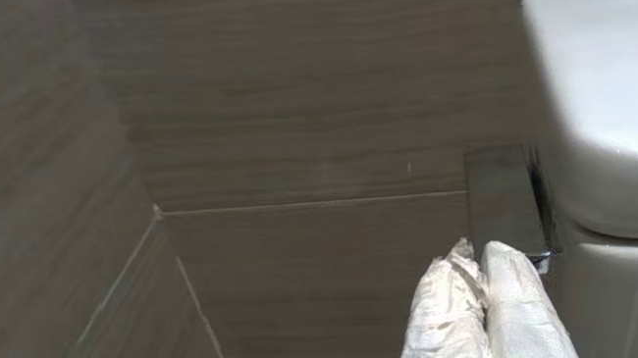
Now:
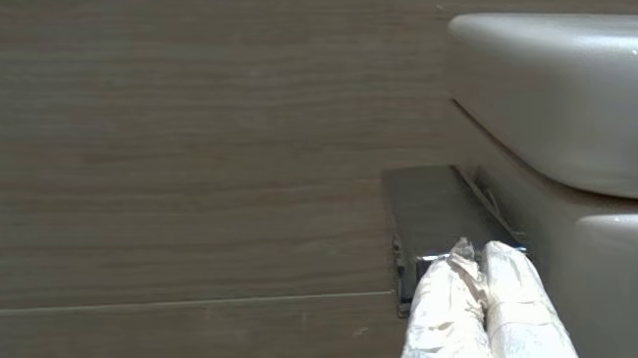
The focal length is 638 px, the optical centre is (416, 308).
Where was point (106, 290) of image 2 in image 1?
[252, 195]
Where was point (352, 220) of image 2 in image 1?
[449, 132]
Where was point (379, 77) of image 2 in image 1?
[470, 7]
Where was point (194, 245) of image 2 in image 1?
[318, 157]
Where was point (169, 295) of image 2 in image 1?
[301, 197]
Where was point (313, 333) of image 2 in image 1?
[418, 226]
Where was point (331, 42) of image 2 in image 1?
out of view
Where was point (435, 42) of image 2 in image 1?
out of view
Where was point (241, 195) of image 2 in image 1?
[354, 115]
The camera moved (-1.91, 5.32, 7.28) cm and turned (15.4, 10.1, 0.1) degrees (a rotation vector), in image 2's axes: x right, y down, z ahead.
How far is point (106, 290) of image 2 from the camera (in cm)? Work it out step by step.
Same point in image 1: (252, 195)
Lens distortion: small
Corrected for the turn = (252, 195) rotated by (-15.4, -10.1, -0.1) degrees = (127, 367)
Parallax in y = 367 - 290 = 77 px
Pixels from centre = 367 - 308 = 59 px
Depth = (focal length * move down - pixels from centre * move ahead) / parallax = (638 * 5.32 - 59 * 7.28) / 77 = (3394.16 - 429.52) / 77 = 2964.64 / 77 = 38.5 cm
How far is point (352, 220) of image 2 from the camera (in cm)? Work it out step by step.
Same point in image 1: (449, 132)
Lens distortion: small
Corrected for the turn = (449, 132) rotated by (-15.4, -10.1, -0.1) degrees = (336, 308)
Parallax in y = 308 - 220 = 88 px
Pixels from centre = 308 - 308 = 0 px
Depth = (focal length * move down - pixels from centre * move ahead) / parallax = (638 * 5.32 - 0 * 7.28) / 88 = (3394.16 - 0) / 88 = 3394.16 / 88 = 38.6 cm
